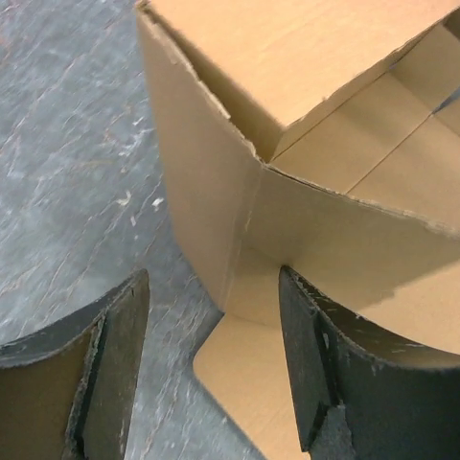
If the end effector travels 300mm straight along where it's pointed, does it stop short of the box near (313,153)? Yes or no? no
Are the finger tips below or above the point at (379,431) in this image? In the image, the finger tips are above the point at (379,431).
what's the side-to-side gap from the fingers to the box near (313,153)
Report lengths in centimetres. Just about 8.1cm to the right.
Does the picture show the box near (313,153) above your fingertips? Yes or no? Yes.
